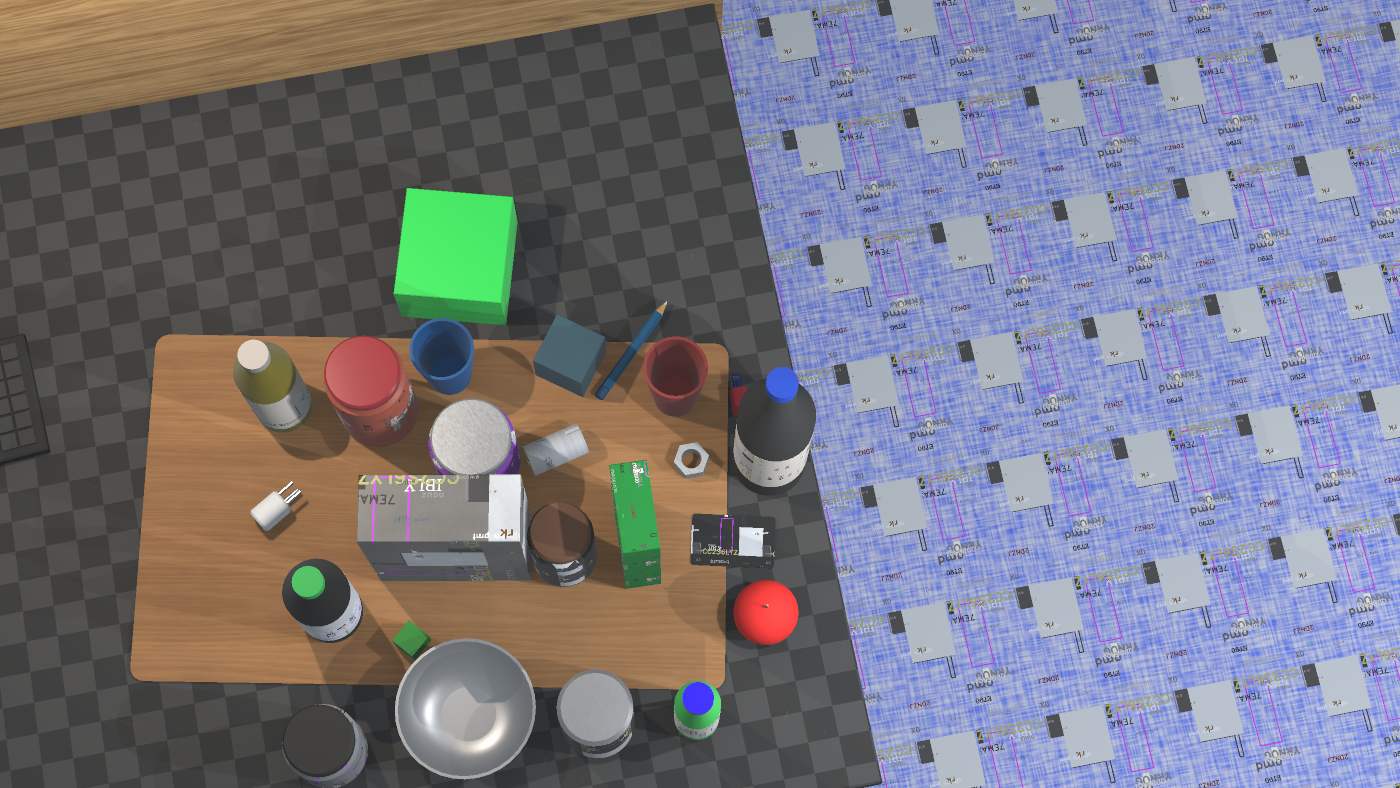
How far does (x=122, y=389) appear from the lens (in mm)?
2461

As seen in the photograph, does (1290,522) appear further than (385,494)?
Yes

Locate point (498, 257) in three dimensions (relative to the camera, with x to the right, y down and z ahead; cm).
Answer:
(-20.7, -14.0, 241.9)

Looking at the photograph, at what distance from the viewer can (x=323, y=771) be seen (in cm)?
226.5

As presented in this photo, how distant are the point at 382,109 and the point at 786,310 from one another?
81.6 centimetres

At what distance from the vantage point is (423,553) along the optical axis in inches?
89.43

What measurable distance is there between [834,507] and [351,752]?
3.315ft

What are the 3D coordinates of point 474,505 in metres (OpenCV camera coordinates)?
(-0.214, 0.106, 2.227)

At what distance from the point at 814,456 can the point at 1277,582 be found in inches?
24.87

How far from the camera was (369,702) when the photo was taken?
7.800ft

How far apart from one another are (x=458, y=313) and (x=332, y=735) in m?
0.464

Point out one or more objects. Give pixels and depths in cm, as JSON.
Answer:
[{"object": "jar", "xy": [324, 746], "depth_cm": 227.2}, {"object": "can", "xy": [596, 713], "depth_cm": 226.5}]

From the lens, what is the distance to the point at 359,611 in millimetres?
2372

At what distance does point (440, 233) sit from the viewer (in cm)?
242.5

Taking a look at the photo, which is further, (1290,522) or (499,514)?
(1290,522)

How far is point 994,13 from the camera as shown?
3.311m

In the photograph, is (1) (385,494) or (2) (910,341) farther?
(2) (910,341)

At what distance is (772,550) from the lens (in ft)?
7.941
